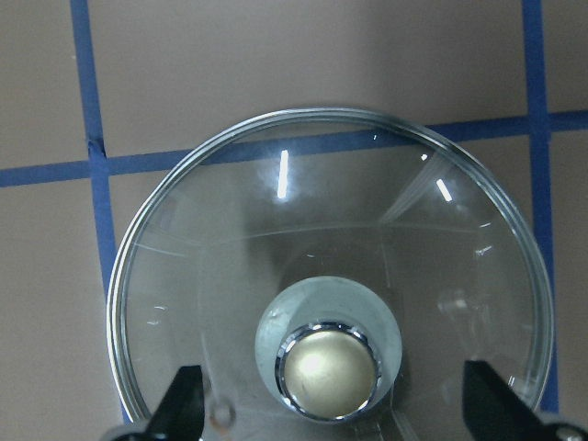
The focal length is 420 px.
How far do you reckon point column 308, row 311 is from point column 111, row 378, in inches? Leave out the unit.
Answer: 5.7
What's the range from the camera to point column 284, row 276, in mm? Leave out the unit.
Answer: 247
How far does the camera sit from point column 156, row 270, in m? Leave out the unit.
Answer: 0.251
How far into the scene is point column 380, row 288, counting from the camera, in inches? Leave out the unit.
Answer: 9.6
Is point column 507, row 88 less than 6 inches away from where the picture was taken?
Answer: No.
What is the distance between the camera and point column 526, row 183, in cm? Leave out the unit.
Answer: 23.5
